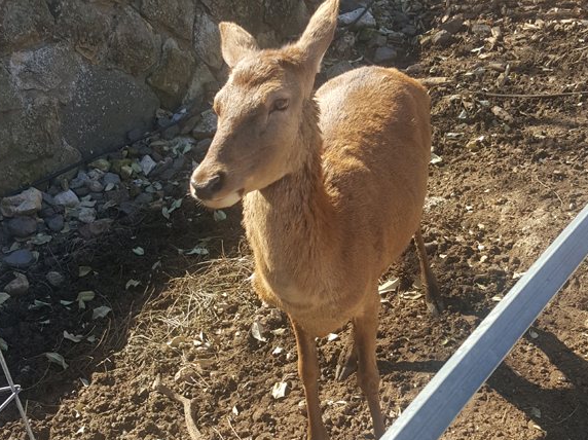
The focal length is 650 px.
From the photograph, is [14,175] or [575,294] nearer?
[575,294]

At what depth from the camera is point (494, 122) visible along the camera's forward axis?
5.84 m

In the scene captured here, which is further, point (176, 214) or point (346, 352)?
point (176, 214)

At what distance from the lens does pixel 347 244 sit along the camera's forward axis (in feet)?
10.3

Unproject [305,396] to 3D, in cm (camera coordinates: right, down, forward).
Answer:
(6, 96, 355)

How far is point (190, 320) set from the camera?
180 inches

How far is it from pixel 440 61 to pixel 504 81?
801 millimetres

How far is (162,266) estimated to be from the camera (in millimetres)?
5046

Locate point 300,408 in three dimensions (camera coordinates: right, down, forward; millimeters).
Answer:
(40, 1111, 3851)

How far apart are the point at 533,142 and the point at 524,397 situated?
2.62 m

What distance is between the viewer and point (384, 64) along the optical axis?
706cm

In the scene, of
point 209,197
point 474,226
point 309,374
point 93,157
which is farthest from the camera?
point 93,157

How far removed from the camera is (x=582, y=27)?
6.76 metres

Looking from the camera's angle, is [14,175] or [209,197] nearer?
[209,197]

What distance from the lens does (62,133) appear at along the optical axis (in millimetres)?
5875

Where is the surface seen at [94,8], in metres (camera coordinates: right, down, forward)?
(-1.81, -1.91, 5.97)

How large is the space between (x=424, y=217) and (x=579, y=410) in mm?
1982

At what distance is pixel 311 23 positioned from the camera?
123 inches

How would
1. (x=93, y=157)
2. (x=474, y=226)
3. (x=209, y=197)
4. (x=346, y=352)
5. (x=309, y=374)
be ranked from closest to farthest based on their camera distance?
1. (x=209, y=197)
2. (x=309, y=374)
3. (x=346, y=352)
4. (x=474, y=226)
5. (x=93, y=157)

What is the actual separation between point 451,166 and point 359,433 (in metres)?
2.69

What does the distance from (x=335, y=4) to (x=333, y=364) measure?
2204 millimetres

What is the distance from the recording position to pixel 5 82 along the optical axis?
553 cm

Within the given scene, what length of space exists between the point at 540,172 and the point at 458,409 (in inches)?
165
